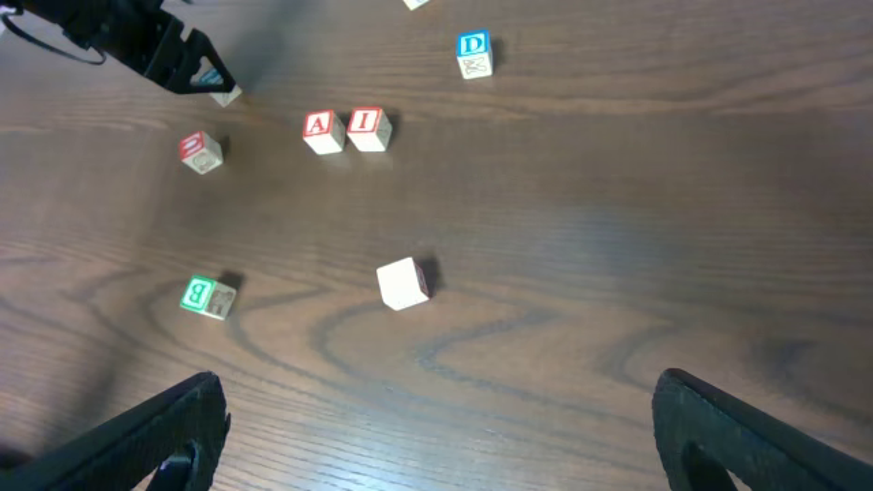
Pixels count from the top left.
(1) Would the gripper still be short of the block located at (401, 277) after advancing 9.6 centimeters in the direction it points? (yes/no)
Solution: Yes
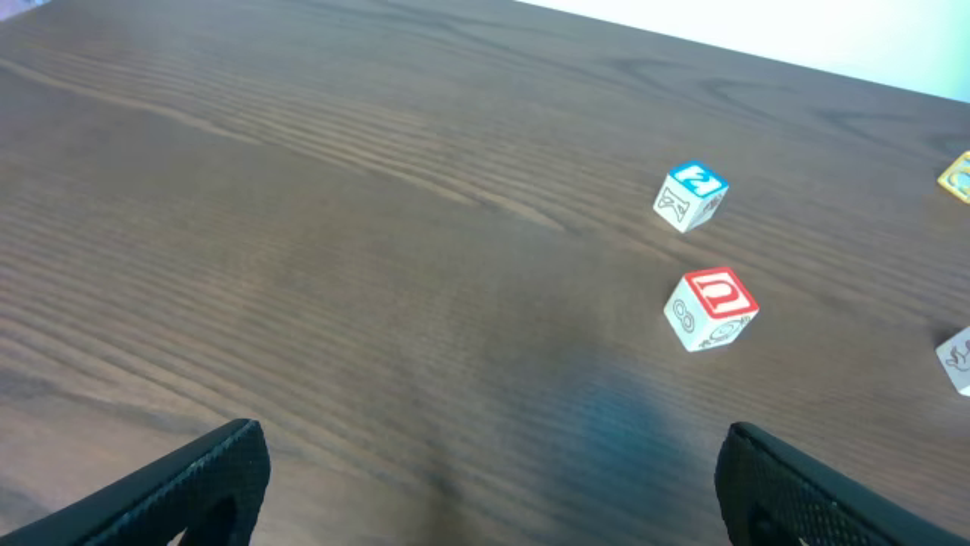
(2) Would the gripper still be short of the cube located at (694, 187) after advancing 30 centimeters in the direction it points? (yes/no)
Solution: No
